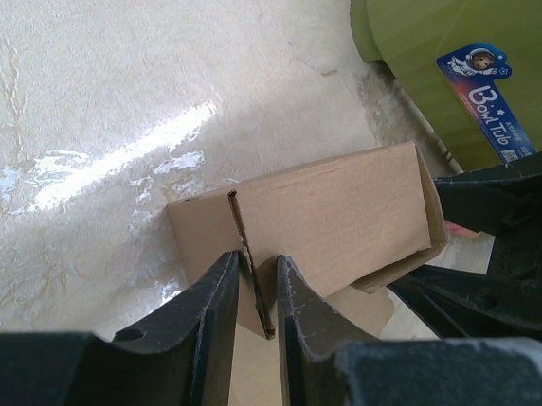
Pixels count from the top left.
Prompt: What's the length of the vector from the point at column 170, row 264 to the point at column 7, row 385? [centimeters] Round it. Digits only.
Response: 20

Prompt: Could you work out the distance between the point at column 418, row 114 and the point at column 155, row 223? [centimeters] Round it. Digits only.
Response: 27

Prompt: which is nearer, the point at column 468, row 322 or the point at column 418, row 114
Response: point at column 468, row 322

Prompt: Hey, which is nearer the camera, the point at column 404, row 225 or the point at column 430, row 29?
Response: point at column 404, row 225

Prompt: Give the 3D distance separating the point at column 468, row 322 and the point at column 430, row 29. [centimeters] Round it. Digits only.
Response: 19

Prompt: Can you tell me whether the point at column 7, row 385 or the point at column 155, row 223 is closer to the camera?
Response: point at column 7, row 385

Prompt: Depth of the point at column 170, row 264 from the viewer? [centimeters] Round it. Digits only.
Response: 23

